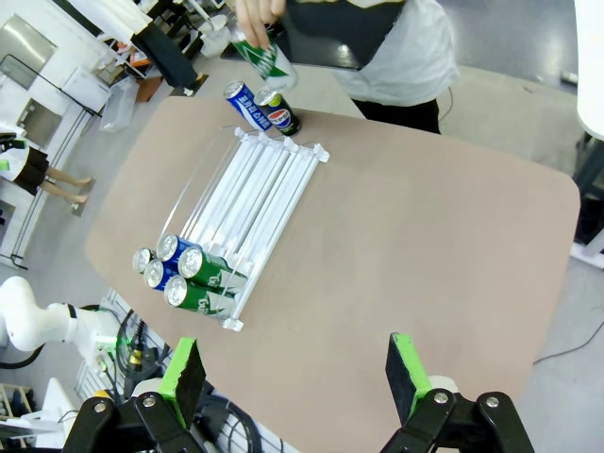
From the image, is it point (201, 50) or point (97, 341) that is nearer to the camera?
point (97, 341)

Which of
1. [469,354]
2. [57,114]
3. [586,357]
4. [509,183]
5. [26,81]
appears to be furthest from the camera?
[57,114]

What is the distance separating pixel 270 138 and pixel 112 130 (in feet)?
9.305

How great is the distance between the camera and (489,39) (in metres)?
1.569

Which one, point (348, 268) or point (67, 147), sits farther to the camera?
point (67, 147)

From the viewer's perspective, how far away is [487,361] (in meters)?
0.423

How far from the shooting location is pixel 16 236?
3.270 metres

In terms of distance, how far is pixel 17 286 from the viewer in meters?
0.674

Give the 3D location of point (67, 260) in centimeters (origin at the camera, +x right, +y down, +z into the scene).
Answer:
(-221.5, 23.8, 270.7)

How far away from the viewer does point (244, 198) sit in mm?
706

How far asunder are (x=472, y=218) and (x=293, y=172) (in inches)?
13.72

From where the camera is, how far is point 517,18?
4.992ft

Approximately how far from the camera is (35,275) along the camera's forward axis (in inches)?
119.11

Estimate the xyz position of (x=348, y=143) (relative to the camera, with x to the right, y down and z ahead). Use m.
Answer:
(0.089, -0.178, 0.647)

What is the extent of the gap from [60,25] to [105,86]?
1.052 m

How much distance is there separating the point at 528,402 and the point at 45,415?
1874 millimetres

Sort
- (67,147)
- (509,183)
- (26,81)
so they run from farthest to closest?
(67,147) → (26,81) → (509,183)

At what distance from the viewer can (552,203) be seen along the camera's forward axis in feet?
1.466

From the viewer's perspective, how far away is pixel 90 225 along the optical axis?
2.671 meters

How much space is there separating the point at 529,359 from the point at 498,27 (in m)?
2.035

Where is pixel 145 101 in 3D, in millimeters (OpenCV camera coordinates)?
(-1506, -1290, 2896)

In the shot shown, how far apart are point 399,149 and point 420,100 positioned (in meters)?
0.258

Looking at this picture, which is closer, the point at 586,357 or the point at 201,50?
the point at 586,357
